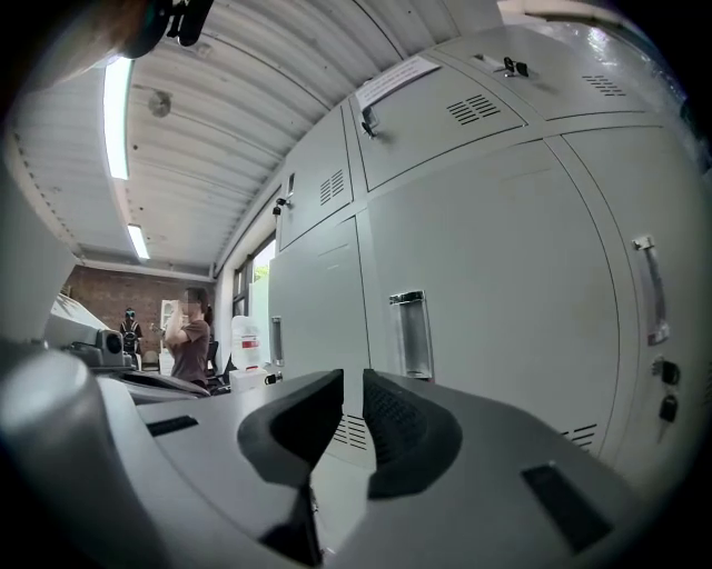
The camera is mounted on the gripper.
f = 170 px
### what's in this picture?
A fisheye view from a gripper facing a bank of light grey metal lockers, with a person standing in the background of a room with a corrugated ceiling.

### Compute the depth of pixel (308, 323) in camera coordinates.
11.5 inches

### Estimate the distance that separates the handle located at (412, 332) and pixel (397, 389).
4.5 inches

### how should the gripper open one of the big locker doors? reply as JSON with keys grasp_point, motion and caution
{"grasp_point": "the metal pull on the door", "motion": "grip firmly, then pull gently so the door swings on its hinge", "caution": "check it's unlocked first and don't snag any hanging keys"}

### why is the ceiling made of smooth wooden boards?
It isn't, it's white and corrugated.

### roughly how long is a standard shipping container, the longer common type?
About 12 m (40 ft)

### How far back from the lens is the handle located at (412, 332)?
7.2 inches

